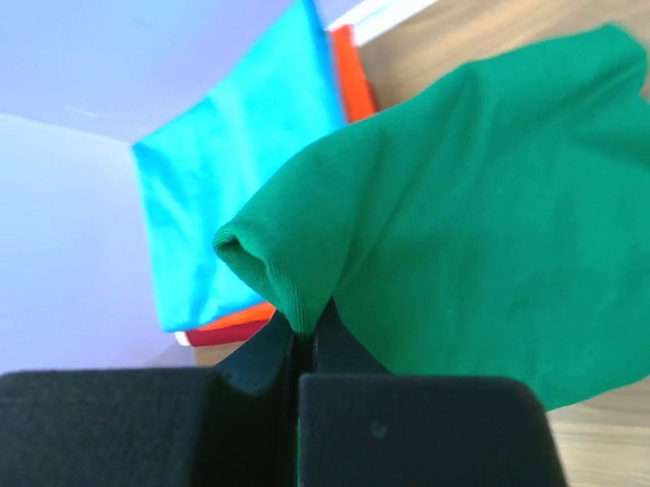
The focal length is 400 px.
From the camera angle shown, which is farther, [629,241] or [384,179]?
[629,241]

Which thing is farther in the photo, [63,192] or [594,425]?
[63,192]

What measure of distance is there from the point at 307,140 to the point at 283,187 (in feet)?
0.562

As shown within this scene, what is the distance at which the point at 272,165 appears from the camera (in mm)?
304

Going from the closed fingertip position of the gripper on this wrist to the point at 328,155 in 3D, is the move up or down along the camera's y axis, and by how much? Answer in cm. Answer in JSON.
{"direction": "up", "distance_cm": 5.1}

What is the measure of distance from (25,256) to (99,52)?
229 millimetres

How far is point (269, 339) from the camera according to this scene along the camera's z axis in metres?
0.095

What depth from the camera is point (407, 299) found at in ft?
0.550

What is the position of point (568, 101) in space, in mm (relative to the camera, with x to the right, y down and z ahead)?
(131, -80, 214)

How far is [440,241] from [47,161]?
0.481 metres

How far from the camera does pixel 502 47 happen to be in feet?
0.914

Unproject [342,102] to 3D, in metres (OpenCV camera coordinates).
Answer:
(0.011, -0.102, 0.277)

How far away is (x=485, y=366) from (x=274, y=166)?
20.0 cm

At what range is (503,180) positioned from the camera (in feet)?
0.666

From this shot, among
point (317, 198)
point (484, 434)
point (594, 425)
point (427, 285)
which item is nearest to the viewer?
point (484, 434)

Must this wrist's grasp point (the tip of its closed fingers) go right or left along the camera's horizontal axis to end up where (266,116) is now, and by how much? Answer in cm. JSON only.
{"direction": "left", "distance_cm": 4.0}

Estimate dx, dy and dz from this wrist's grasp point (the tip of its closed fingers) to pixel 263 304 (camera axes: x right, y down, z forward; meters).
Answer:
(-0.047, 0.028, 0.183)

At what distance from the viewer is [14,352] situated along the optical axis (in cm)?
40.1

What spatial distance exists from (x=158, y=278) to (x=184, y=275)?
0.036 m

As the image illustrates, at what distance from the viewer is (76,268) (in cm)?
46.0

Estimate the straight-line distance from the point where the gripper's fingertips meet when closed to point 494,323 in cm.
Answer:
10.5

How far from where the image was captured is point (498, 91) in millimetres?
197

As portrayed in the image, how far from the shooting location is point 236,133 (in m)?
0.330

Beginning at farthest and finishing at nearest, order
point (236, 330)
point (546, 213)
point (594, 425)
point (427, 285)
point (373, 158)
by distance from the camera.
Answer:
point (236, 330) → point (594, 425) → point (546, 213) → point (427, 285) → point (373, 158)

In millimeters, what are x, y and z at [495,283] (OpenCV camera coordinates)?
(85, 18, 200)

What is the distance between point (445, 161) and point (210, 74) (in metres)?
0.335
